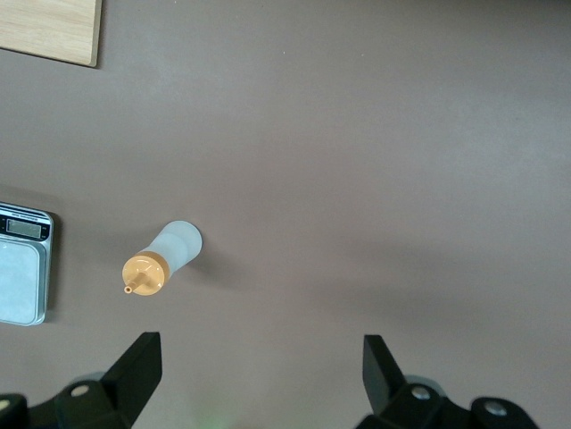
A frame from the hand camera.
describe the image A squeeze bottle with an orange cap lies on a plain grey-brown surface, with a digital scale at the left edge, a light board corner at the top left and two black gripper fingers at the bottom.
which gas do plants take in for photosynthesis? carbon dioxide
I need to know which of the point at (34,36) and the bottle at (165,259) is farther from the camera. The point at (34,36) is deeper.
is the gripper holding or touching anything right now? No, the fingers are open and nothing is between them.
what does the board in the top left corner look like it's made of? It looks like light-coloured wood.
